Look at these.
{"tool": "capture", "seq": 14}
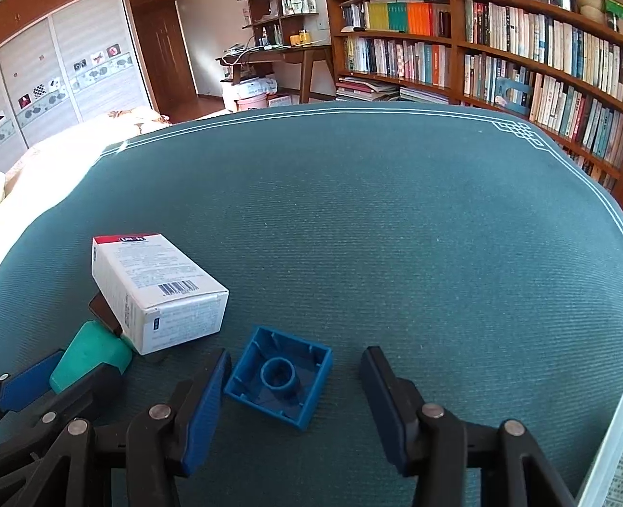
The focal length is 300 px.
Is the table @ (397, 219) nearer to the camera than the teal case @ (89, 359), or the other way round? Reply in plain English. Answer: The teal case.
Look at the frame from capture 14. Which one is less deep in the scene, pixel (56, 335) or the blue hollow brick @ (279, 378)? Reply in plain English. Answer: The blue hollow brick @ (279, 378), it seems.
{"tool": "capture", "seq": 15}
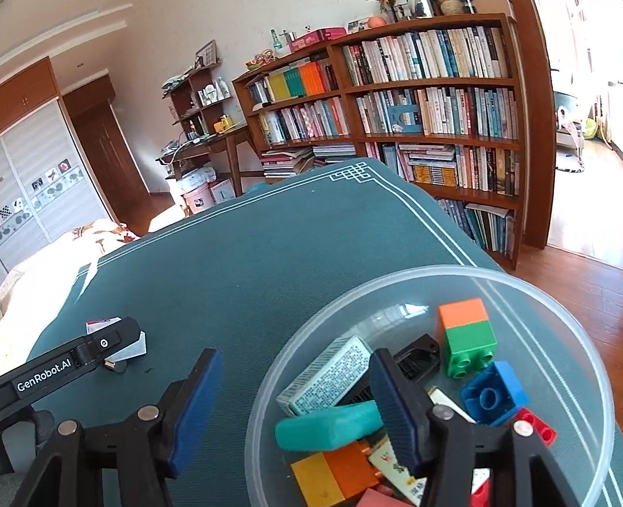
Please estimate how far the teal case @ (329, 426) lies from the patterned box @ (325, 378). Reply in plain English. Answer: Approximately 5.4 cm.
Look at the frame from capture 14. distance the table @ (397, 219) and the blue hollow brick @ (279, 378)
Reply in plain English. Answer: ~12.2 cm
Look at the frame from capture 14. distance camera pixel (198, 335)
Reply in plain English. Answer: It's roughly 12.5 cm from the lens.
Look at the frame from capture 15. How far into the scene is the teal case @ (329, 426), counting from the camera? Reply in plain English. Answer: The teal case @ (329, 426) sits about 11.2 cm away.
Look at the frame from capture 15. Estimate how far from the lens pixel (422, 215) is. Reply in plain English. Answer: Close to 33.7 cm.
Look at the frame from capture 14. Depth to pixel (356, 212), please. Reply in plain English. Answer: Depth: 19.0 cm.
